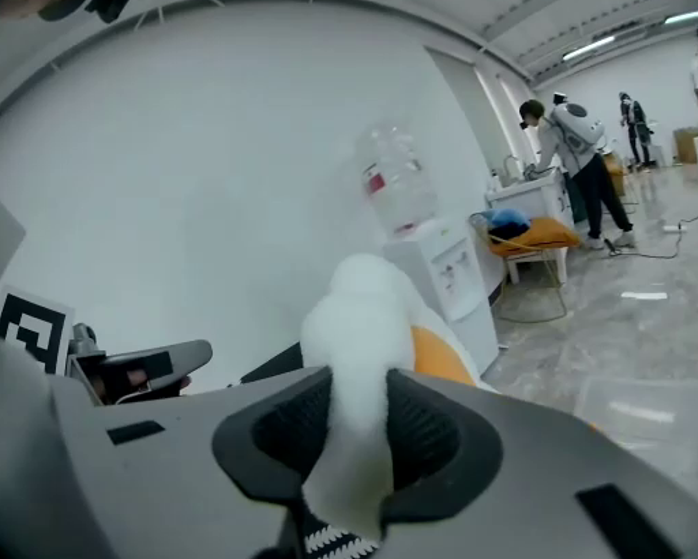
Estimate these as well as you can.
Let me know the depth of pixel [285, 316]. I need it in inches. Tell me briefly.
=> 33.2 inches from the camera.
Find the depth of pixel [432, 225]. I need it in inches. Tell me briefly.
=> Roughly 32.5 inches.
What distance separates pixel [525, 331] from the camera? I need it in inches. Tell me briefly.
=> It's 42.4 inches away.
